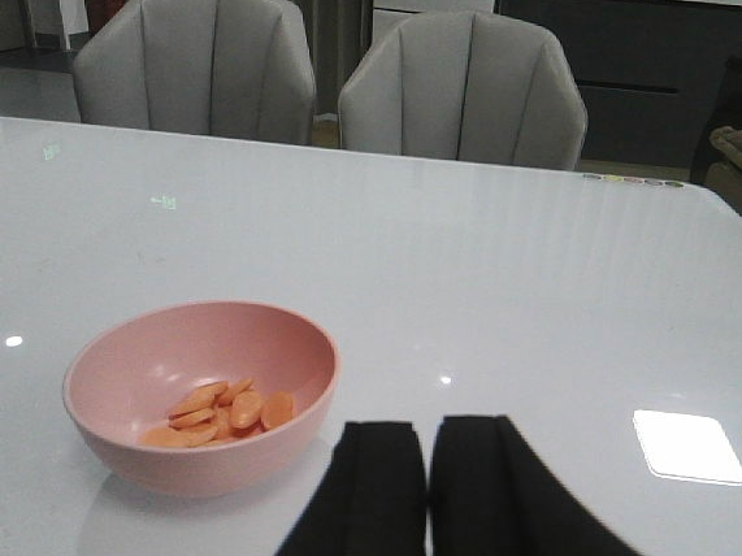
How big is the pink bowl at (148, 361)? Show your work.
Real size: about 12.4 cm
Opposite edges: (64, 398), (332, 398)
Apparent size = 332 - 64 = 268 px
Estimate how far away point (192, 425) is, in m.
0.36
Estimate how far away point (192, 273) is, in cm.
54.8
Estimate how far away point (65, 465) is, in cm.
34.3
